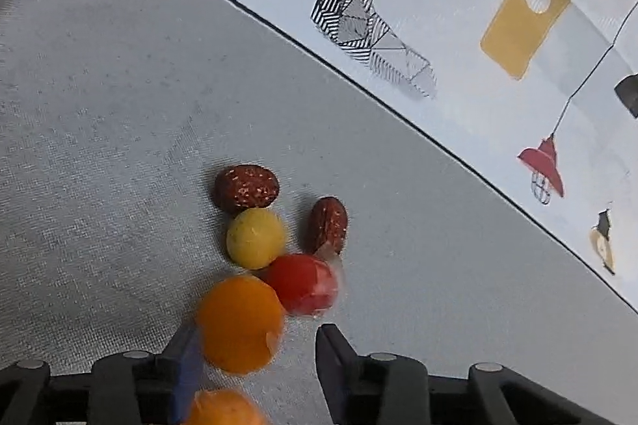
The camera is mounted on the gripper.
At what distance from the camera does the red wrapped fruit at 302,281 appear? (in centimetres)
21

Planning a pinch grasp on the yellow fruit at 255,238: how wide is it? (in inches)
1

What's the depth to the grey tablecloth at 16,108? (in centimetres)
20

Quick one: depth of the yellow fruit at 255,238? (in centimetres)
21

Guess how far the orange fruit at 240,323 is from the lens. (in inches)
7

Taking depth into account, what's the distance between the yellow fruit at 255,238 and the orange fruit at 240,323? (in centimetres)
4

